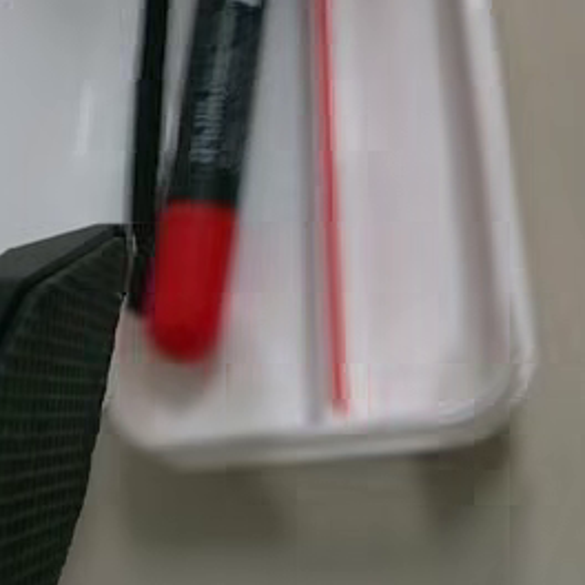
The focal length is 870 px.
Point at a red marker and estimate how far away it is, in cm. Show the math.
Pixel: (204, 147)
Edge pixels: (181, 120), (249, 130)
Size in the image = √((249 - 181)² + (130 - 120)²) = 69 px
Actual size ≈ 1.4 cm
Depth = focal length · actual size / size in the image = 870 · 1.4 / 69 = 17.7 cm
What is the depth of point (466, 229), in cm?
17.2
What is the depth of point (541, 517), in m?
0.148
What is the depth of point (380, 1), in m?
0.198
